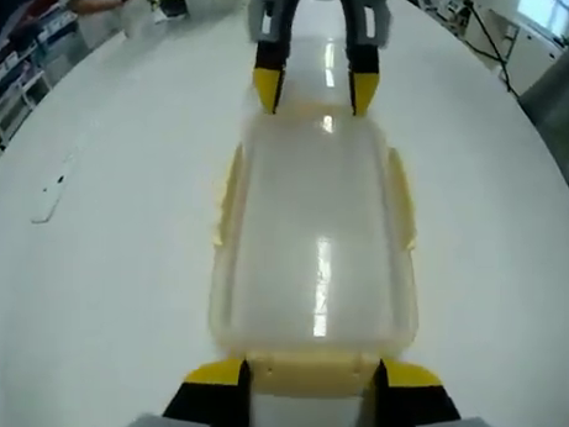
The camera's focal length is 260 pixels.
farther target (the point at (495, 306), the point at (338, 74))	the point at (338, 74)
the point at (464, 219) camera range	150 mm
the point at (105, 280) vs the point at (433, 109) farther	the point at (433, 109)
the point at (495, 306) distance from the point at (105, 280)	265 mm
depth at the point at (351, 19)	142 mm
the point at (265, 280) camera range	132 mm
